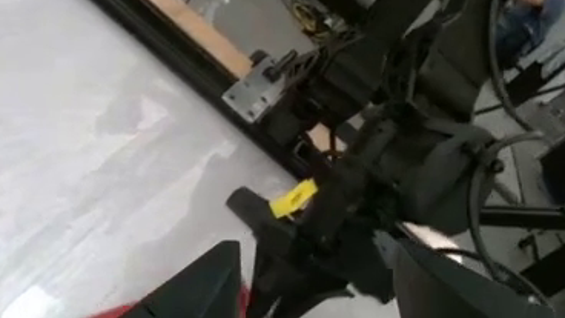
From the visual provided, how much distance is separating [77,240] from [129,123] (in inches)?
6.18

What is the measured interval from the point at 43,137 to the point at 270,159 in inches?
10.76

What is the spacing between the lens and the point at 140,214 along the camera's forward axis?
0.428 metres

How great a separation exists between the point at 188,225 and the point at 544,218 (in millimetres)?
396

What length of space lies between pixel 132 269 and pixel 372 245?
0.187 meters

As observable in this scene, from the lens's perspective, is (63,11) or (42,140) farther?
(63,11)

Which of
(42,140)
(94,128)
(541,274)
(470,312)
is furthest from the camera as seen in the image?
(541,274)

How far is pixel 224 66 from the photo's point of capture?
66.8 cm

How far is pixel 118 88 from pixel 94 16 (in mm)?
118

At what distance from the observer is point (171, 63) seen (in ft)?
1.990

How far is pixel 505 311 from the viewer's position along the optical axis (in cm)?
7.2

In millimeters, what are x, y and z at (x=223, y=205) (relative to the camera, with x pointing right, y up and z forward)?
(-61, -47, 504)

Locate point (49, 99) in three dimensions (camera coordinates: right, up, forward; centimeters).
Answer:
(-21.3, 5.4, 45.1)

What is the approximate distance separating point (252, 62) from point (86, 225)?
412 mm

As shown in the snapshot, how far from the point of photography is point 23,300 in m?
0.319

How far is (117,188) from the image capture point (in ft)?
1.417

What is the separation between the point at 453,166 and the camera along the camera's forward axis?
1.092ft

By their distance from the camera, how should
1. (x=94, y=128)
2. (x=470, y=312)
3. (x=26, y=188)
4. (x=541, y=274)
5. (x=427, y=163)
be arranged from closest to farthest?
(x=470, y=312), (x=427, y=163), (x=26, y=188), (x=94, y=128), (x=541, y=274)

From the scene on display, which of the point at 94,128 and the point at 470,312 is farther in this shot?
the point at 94,128

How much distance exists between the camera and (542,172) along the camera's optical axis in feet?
14.734

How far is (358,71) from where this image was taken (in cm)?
55.1

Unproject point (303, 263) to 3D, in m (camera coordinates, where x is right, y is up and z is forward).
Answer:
(0.015, -0.078, 0.366)

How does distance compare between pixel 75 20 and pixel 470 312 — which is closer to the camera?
pixel 470 312
